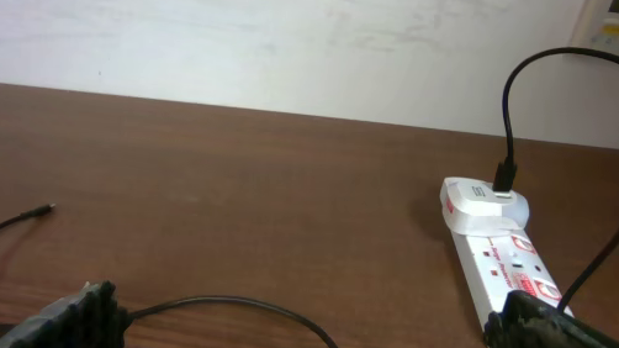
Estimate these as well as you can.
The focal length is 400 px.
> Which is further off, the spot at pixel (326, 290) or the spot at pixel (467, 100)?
The spot at pixel (467, 100) lies farther out.
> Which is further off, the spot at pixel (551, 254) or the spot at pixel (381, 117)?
The spot at pixel (381, 117) lies farther out.
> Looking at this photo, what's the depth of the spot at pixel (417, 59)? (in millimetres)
Somewhere near 572 millimeters.
